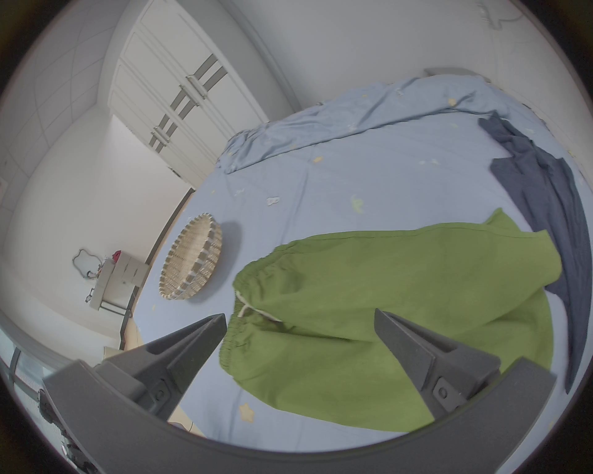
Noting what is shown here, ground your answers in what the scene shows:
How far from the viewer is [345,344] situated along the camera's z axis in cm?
17.5

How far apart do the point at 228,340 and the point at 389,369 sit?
0.221m

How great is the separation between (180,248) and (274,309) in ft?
1.635

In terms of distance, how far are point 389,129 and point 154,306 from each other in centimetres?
106.1

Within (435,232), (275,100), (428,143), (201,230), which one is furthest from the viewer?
(275,100)

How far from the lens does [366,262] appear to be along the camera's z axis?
0.732 ft

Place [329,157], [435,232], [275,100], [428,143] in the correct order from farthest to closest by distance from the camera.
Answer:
[275,100] > [329,157] > [428,143] > [435,232]

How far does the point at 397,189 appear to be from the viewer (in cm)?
27.6

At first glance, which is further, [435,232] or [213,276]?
[213,276]

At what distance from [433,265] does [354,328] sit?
0.382 feet

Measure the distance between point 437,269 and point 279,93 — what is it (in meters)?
1.624

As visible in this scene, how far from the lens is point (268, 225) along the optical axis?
39.5 cm

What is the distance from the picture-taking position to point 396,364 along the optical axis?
138mm

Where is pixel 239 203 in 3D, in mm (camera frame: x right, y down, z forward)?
(-200, -120, 540)

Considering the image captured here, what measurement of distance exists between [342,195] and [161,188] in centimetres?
302.7

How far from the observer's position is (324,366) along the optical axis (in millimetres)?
168

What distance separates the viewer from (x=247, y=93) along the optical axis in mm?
828

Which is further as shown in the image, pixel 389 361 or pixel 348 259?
pixel 348 259

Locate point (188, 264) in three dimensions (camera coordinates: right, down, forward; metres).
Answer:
(-0.371, 0.093, 0.485)

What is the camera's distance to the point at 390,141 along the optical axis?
35.4 cm

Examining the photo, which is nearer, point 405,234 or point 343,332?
point 343,332

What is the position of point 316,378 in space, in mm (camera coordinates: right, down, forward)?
(27, 181, 162)

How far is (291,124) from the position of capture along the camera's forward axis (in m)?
0.600
